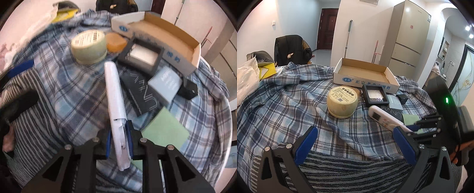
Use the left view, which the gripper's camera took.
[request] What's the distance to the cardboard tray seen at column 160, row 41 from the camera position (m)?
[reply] 0.144
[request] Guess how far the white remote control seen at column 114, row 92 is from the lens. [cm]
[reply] 10.6
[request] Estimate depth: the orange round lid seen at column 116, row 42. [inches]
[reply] 6.4
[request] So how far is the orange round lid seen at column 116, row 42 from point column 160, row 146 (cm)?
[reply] 19.2
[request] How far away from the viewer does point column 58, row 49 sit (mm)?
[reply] 176
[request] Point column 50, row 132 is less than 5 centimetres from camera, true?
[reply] No
